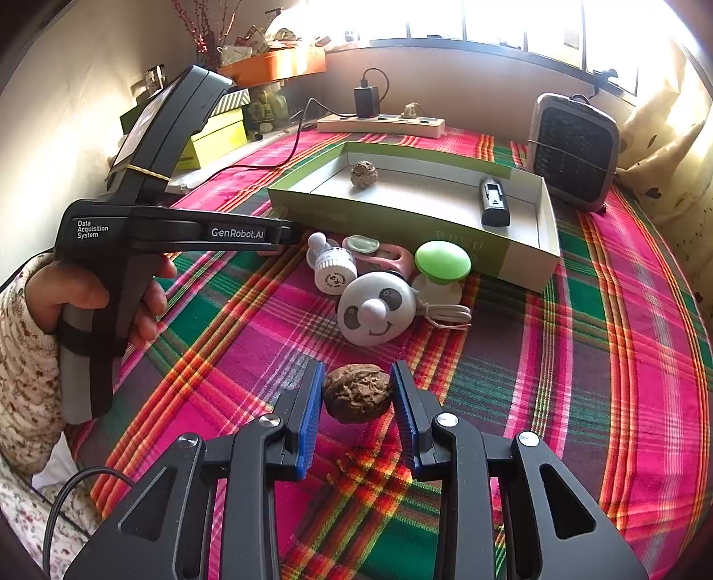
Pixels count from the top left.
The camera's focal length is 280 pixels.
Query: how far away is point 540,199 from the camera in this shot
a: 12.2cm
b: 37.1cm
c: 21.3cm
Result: c
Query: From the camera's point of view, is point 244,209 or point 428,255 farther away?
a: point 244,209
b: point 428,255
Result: a
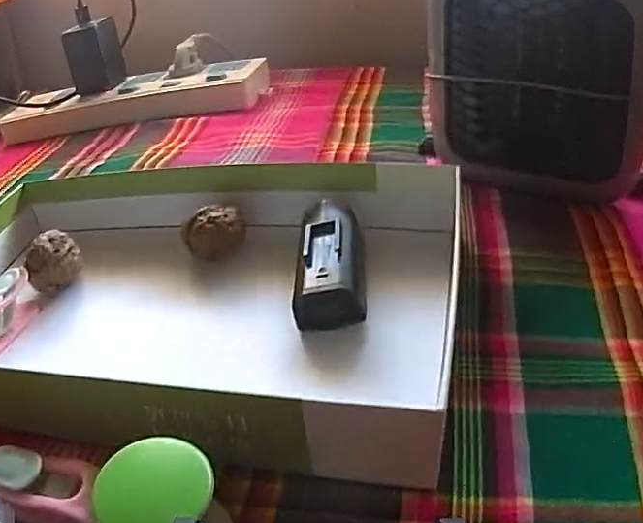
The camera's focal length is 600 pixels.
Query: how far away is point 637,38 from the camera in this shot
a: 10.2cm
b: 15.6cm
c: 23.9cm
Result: c
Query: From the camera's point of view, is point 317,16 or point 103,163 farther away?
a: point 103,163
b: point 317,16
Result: b
